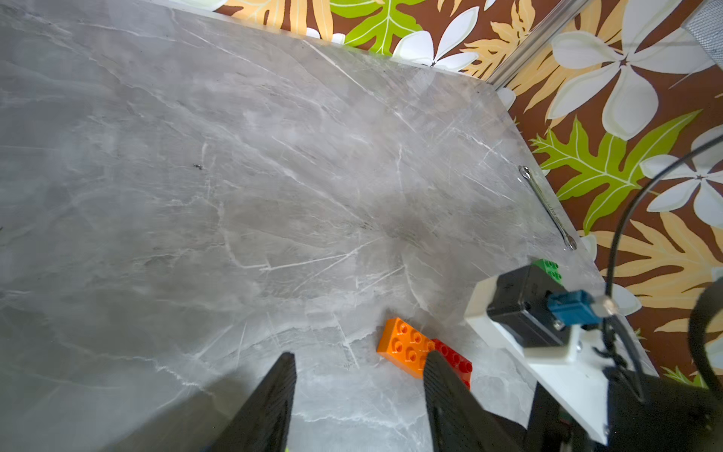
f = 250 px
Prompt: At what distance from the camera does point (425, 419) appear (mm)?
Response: 235 mm.

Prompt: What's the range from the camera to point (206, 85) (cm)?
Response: 27 cm.

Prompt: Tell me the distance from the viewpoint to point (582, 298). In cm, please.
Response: 12 cm.

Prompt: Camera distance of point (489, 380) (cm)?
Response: 28 cm.

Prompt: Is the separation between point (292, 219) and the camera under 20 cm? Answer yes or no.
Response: No.

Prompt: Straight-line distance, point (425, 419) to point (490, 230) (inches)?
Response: 10 in.

